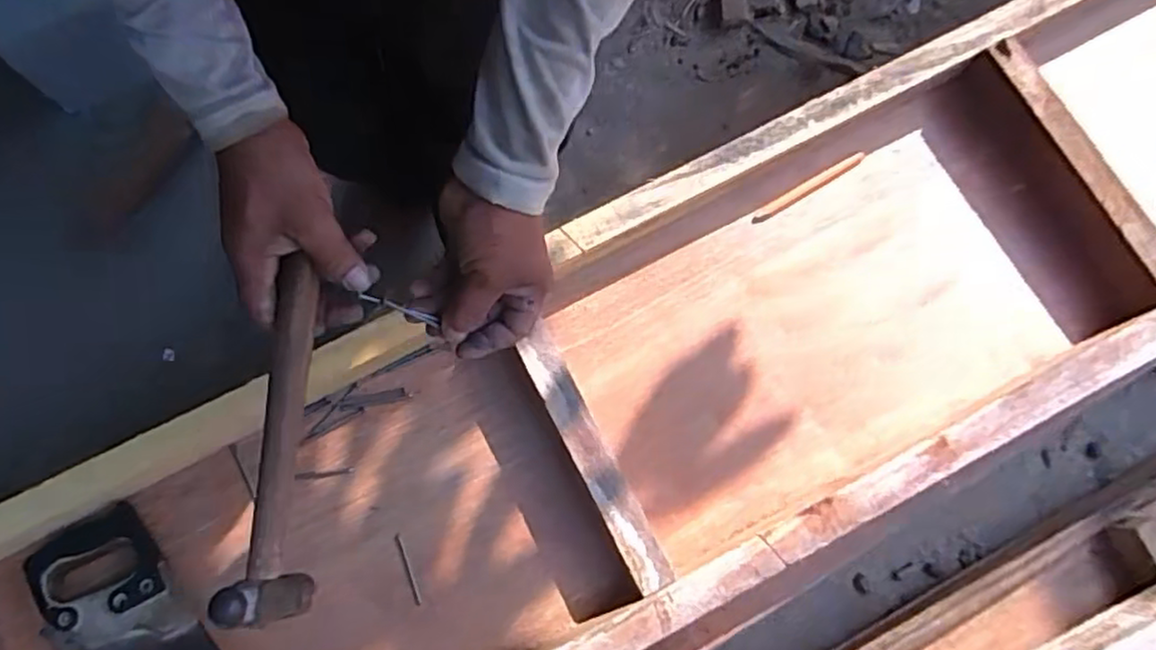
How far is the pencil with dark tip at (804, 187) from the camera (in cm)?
80.2
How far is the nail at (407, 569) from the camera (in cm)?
71.4
